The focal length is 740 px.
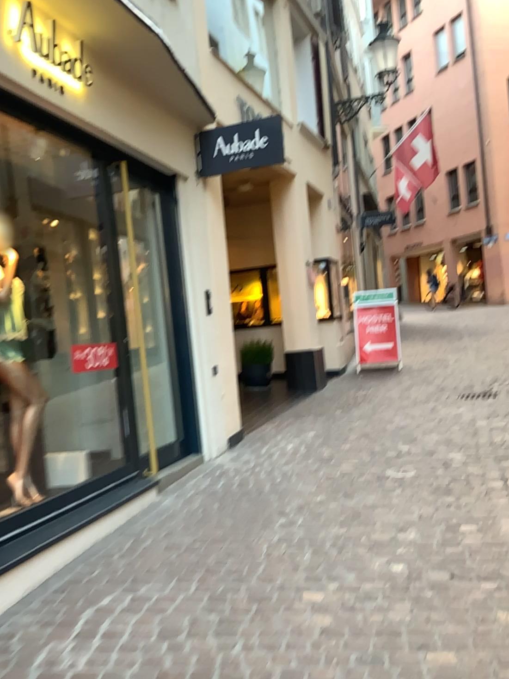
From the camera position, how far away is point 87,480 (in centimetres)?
460

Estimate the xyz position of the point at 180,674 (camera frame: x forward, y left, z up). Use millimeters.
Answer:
(2538, 255, -1164)

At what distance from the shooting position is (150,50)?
4589 millimetres

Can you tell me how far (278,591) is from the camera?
321cm

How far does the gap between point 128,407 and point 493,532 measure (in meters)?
2.40

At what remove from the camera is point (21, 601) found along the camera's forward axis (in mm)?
3170

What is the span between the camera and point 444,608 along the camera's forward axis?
296cm

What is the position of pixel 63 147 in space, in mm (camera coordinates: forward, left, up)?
(4573, 1183, 1186)

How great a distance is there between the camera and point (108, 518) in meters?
4.34

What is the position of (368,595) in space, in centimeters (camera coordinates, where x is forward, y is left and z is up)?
(312, -48, -108)

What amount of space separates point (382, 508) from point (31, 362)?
2271mm

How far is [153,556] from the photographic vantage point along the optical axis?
12.2 feet

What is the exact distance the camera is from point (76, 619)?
301 cm

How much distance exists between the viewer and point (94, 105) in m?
4.41

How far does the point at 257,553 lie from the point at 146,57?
3.06 metres
